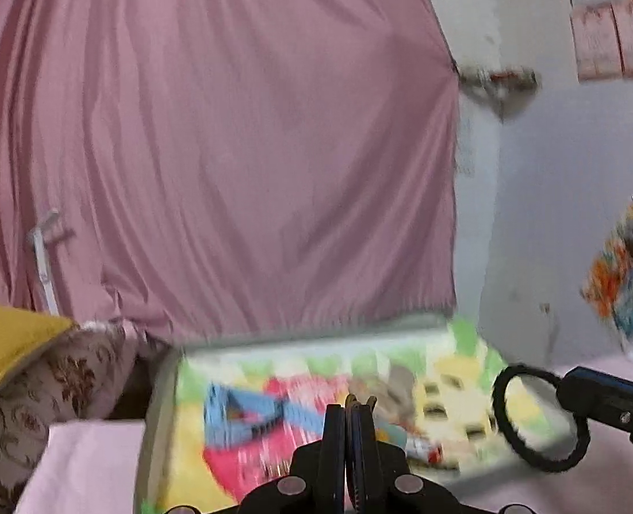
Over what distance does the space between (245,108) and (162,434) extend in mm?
1042

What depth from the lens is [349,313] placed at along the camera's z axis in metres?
1.268

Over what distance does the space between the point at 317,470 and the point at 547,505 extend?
226mm

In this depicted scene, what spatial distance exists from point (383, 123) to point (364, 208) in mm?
305

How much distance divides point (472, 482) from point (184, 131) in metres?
1.175

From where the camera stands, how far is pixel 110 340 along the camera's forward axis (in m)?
0.817

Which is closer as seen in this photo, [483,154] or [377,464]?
[377,464]

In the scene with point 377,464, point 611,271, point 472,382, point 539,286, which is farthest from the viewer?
point 539,286

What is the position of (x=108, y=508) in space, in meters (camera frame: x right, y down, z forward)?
(-0.156, 0.166, 0.171)

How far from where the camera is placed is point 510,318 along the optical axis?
122.6 centimetres

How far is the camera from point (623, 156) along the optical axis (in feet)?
2.279

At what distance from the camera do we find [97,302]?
109.4 cm

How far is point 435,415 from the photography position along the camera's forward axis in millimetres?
283

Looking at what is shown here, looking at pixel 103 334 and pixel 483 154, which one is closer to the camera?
pixel 103 334

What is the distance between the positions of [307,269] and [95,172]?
82.6 cm

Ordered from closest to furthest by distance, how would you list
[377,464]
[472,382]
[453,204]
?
[377,464]
[472,382]
[453,204]

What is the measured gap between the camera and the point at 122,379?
0.852 metres

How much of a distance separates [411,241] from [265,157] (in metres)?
0.585

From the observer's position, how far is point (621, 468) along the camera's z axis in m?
0.182

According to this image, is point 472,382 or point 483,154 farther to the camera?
point 483,154

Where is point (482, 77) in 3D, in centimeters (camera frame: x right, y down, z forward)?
(59.7, -71.6, 112.0)

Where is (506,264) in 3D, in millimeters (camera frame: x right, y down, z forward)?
(744, 6, 1255)

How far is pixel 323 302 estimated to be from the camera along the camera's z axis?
126.3 cm
